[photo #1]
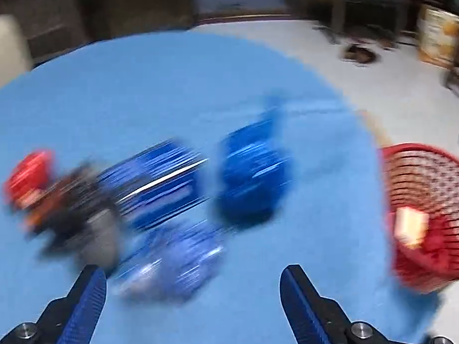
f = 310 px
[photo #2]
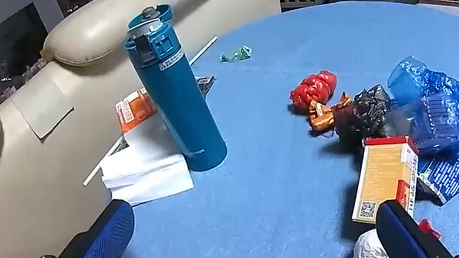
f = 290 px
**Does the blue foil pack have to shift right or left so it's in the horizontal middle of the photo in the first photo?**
Right

